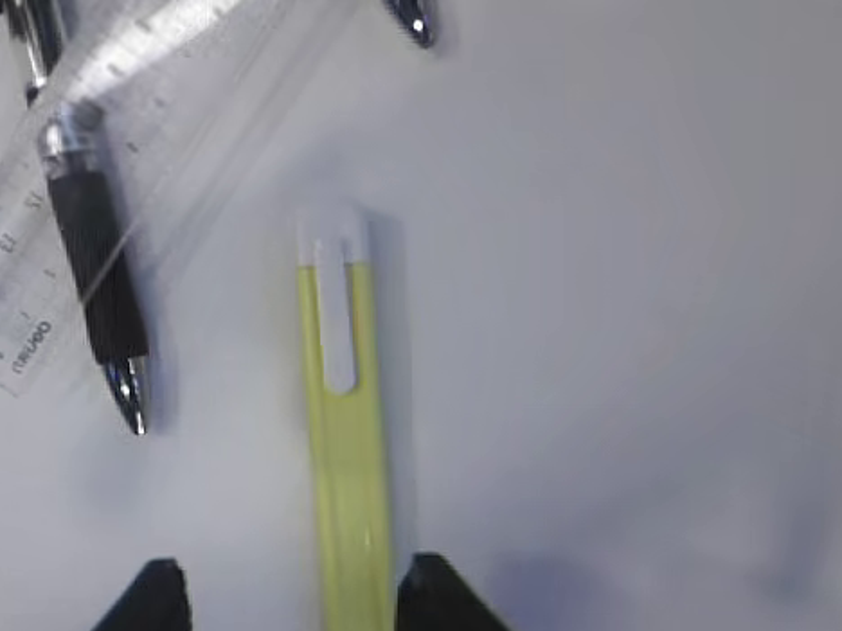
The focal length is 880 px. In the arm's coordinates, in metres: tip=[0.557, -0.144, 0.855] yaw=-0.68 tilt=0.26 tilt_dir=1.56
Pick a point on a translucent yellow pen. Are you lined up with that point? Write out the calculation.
Translucent yellow pen: pixel (337, 304)
Spot straight below the gripper: (326, 460)
Offset right in the picture ≈ 0.001 m
Offset up in the picture ≈ 0.030 m
Picture right, in the arm's axes = (cos(yaw), sin(yaw)) = (cos(-0.68), sin(-0.68)) = (0.778, -0.629)
Picture up, in the arm's axes = (-sin(yaw), cos(yaw)) = (0.629, 0.778)
Move = offset right × picture right + offset up × picture up = 0.001 × (0.778, -0.629) + 0.030 × (0.629, 0.778) = (0.020, 0.023) m
New position = tip + move = (0.557, -0.144) + (0.020, 0.023) = (0.577, -0.121) m
Length of the move = √(0.020² + 0.023²) = 0.030 m
Lined up (within 0.02 m)? 0.030 ≥ 0.02, so no
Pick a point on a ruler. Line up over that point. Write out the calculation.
Ruler: pixel (161, 63)
Spot straight below the gripper: (326, 460)
Offset right in the picture ≈ -0.035 m
Offset up in the picture ≈ 0.076 m
Picture right, in the arm's axes = (cos(yaw), sin(yaw)) = (cos(-0.68), sin(-0.68)) = (0.778, -0.629)
Picture up, in the arm's axes = (-sin(yaw), cos(yaw)) = (0.629, 0.778)
Move = offset right × picture right + offset up × picture up = -0.035 × (0.778, -0.629) + 0.076 × (0.629, 0.778) = (0.021, 0.081) m
New position = tip + move = (0.557, -0.144) + (0.021, 0.081) = (0.578, -0.063) m
Length of the move = √(0.021² + 0.081²) = 0.084 m
Lined up already (within 0.02 m)? 0.084 ≥ 0.02, so no
